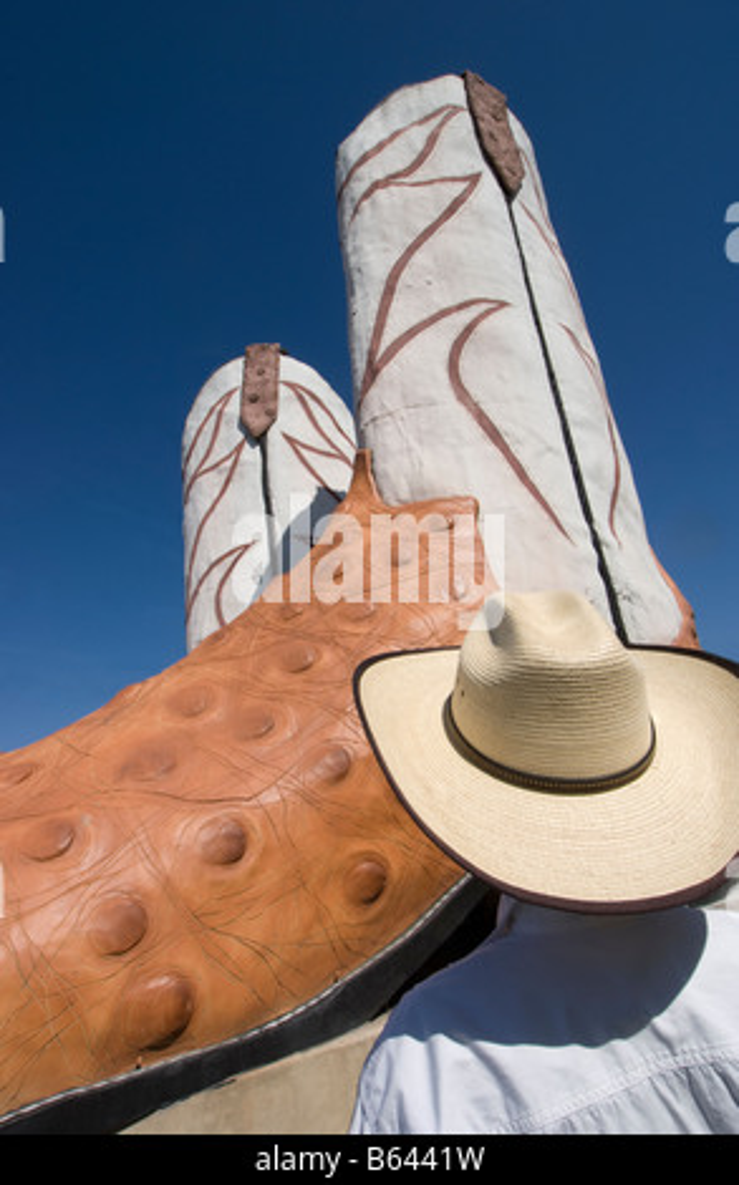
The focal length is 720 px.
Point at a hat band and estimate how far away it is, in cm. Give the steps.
Position in the image: (543, 780)
Edges: (455, 747), (634, 780)
Size in pixels = √((634 − 455)² + (780 − 747)²) = 182 px
Real size ≈ 16.6 cm
Distance = focal length × real size / size in pixels = 720 × 16.6 / 182 = 65.7 cm
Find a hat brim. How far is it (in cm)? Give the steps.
Position in the image: (573, 825)
Edges: (377, 755), (735, 815)
Size in pixels = √((735 − 377)² + (815 − 755)²) = 363 px
Real size ≈ 33.5 cm
Distance = focal length × real size / size in pixels = 720 × 33.5 / 363 = 66.4 cm
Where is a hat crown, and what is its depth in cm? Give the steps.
Position in the image: (551, 692)
Edges: (467, 634), (644, 755)
Size in pixels = √((644 − 467)² + (755 − 634)²) = 214 px
Real size ≈ 19.7 cm
Distance = focal length × real size / size in pixels = 720 × 19.7 / 214 = 66.3 cm
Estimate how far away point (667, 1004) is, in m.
0.572
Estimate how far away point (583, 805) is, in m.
0.655
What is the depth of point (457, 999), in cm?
60.8
